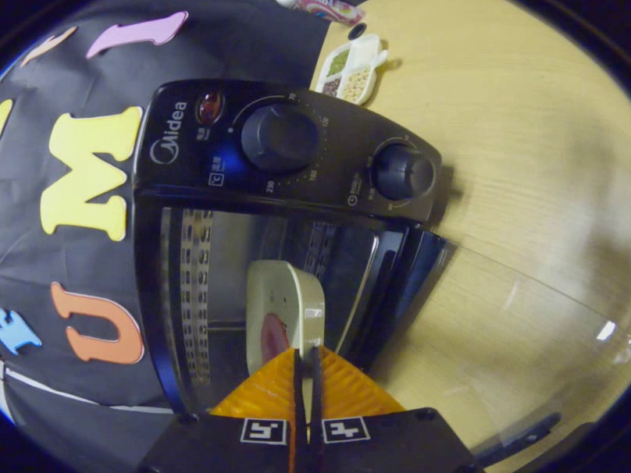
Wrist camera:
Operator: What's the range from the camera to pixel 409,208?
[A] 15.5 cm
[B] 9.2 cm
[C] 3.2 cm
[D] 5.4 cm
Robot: A
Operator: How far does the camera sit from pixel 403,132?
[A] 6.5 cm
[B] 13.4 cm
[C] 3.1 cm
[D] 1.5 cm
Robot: B
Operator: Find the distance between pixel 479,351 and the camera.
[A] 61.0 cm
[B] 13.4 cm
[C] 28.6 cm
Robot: B
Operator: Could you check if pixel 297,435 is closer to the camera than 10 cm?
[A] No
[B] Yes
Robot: B
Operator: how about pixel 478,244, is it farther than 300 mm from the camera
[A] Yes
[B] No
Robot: B
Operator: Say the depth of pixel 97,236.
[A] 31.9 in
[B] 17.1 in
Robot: B
